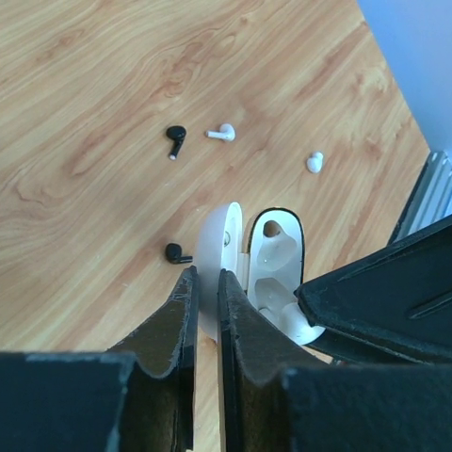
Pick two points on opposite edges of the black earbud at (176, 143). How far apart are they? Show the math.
True span ≈ 3.0 cm
Edges: (176, 125), (176, 157)
Span in pixels = 157 - 125 = 32 px
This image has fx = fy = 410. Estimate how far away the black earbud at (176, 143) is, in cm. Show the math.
Distance from the camera = focal length · true span / span in pixels = 410 · 3.0 / 32 = 38.4 cm
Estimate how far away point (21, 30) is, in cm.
31.2
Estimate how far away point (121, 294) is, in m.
0.34
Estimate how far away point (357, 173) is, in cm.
57.9
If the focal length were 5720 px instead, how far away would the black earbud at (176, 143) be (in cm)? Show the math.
Distance from the camera = focal length · true span / span in pixels = 5720 · 3.0 / 32 = 536.2 cm
